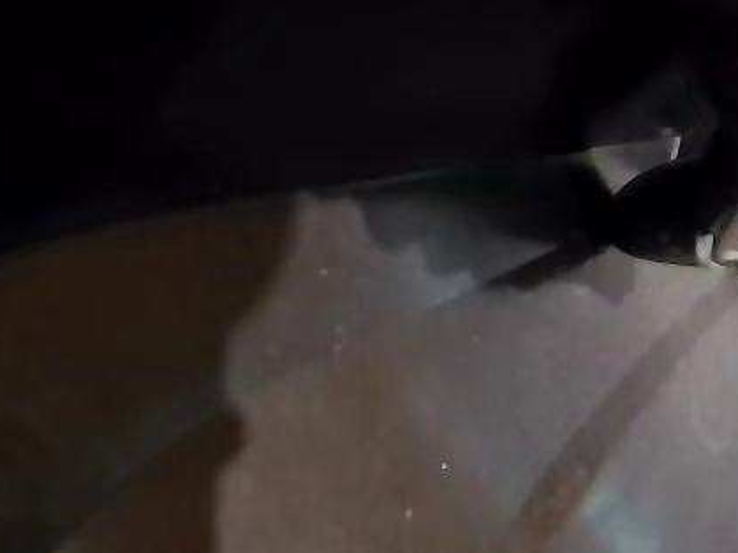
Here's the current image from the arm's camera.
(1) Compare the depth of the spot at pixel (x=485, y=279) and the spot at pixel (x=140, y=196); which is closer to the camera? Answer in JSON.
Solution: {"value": "spot at pixel (x=140, y=196)"}
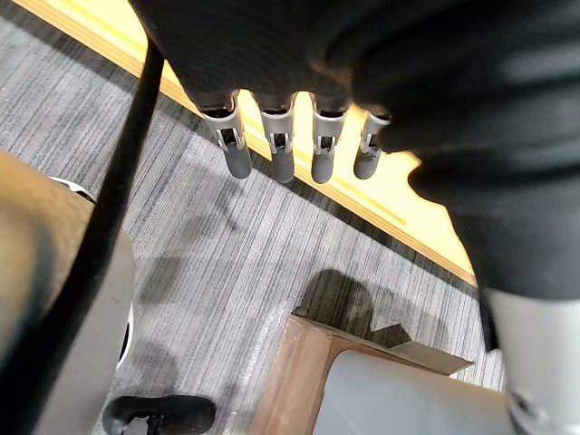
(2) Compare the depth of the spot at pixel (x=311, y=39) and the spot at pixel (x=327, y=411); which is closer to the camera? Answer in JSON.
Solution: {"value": "spot at pixel (x=311, y=39)"}
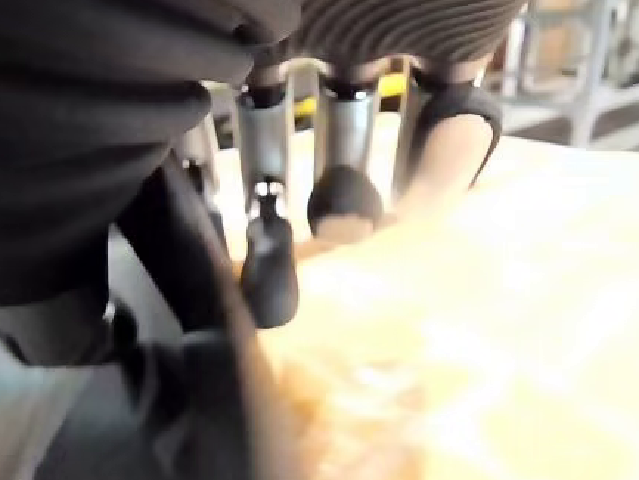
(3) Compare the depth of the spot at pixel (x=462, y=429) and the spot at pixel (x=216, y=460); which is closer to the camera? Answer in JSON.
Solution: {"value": "spot at pixel (x=216, y=460)"}
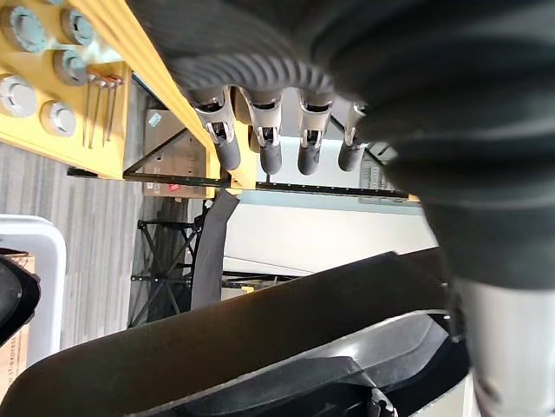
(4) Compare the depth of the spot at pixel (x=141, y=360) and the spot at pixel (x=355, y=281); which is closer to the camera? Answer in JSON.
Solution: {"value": "spot at pixel (x=141, y=360)"}
